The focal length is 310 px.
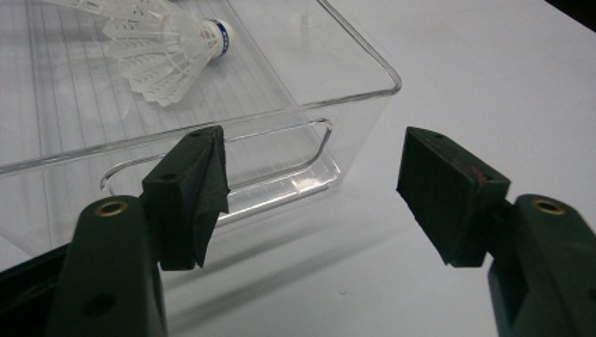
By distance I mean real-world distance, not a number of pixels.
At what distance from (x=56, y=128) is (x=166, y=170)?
0.469ft

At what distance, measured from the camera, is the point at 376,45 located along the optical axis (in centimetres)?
30.1

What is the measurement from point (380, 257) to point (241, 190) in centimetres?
8.6

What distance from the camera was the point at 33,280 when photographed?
0.06 m

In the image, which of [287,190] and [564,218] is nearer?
[564,218]

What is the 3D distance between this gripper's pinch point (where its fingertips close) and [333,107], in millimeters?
23

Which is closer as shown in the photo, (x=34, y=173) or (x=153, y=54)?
(x=34, y=173)

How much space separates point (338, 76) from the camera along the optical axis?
25.7 centimetres

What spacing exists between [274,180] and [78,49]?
6.66 inches

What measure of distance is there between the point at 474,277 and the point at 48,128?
0.26 metres

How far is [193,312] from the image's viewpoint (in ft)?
0.43

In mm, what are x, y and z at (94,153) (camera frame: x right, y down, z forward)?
(-54, -4, 81)

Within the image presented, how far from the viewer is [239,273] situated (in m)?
0.15

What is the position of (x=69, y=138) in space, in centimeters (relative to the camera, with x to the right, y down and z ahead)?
(-12.8, -1.7, 16.9)

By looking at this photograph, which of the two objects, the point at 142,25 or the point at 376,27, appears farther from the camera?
the point at 376,27

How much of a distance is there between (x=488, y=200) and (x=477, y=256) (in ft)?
0.05

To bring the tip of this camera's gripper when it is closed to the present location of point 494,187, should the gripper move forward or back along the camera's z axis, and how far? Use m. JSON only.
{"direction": "back", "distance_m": 0.033}

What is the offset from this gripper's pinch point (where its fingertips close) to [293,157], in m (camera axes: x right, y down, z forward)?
(-0.008, -0.002, 0.087)

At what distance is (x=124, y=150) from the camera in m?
0.09

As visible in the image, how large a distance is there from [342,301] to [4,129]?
0.20 metres

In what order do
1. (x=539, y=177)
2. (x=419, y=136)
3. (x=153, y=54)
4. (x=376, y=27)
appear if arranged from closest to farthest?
(x=419, y=136) < (x=153, y=54) < (x=539, y=177) < (x=376, y=27)

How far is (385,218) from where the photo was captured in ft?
0.60

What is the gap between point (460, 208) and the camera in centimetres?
8.0

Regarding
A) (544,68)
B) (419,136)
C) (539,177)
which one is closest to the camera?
(419,136)

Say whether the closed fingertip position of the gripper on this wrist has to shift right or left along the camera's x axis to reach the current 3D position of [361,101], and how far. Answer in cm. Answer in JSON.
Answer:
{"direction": "right", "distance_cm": 2.1}

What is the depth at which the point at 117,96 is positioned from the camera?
0.19 metres

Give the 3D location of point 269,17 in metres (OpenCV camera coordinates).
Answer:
(-0.028, -0.145, 0.291)
